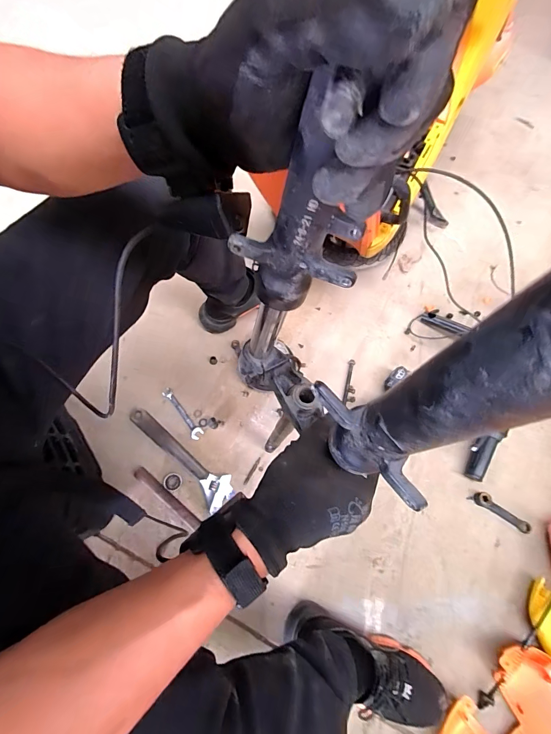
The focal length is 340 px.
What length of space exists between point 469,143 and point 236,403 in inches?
51.50

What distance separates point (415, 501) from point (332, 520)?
0.092 m

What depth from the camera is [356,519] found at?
0.267m

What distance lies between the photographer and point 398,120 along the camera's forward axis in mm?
136

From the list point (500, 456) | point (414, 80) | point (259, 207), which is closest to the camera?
point (414, 80)

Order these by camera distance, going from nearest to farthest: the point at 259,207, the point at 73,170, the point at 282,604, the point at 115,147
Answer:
1. the point at 115,147
2. the point at 73,170
3. the point at 282,604
4. the point at 259,207

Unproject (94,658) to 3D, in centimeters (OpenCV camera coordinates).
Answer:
(-10.5, 16.9, 19.6)

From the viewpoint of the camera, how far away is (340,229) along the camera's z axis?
0.681 feet

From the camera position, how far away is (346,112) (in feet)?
0.405

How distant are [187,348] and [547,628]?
88.5 centimetres

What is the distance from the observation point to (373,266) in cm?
92.3

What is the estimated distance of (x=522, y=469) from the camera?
769 mm

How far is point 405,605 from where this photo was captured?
2.116 ft

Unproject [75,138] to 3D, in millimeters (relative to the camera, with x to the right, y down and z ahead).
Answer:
(-128, -146, 216)

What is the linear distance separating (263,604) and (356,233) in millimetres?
657

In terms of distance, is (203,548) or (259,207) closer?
(203,548)

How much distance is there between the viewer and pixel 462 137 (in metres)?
1.253

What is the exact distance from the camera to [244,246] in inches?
8.89

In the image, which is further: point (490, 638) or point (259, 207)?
point (259, 207)

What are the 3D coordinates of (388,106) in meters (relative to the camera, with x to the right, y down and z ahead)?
(0.045, -0.103, 0.134)

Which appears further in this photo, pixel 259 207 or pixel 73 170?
pixel 259 207

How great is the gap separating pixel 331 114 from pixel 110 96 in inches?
6.19
